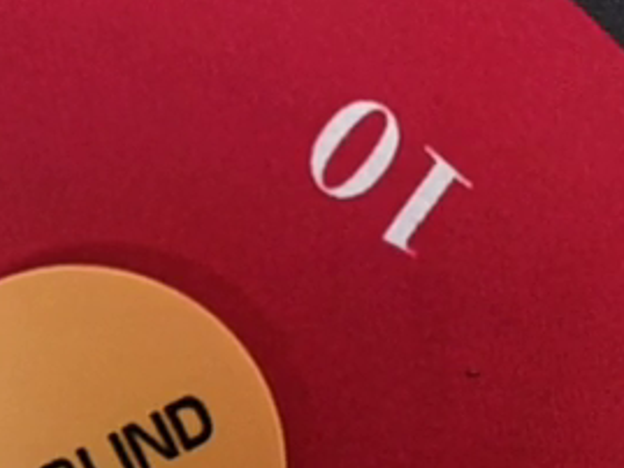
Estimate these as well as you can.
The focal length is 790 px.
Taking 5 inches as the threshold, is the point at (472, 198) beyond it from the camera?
No
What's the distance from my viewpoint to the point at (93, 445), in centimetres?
8.5 centimetres.
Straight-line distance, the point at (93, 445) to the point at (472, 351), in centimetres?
It comes to 4.8 centimetres.
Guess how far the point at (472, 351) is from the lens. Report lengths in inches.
It's roughly 3.9 inches from the lens.
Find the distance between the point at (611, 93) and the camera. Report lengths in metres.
Approximately 0.107 metres.
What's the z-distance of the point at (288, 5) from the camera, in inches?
It's about 3.9 inches away.
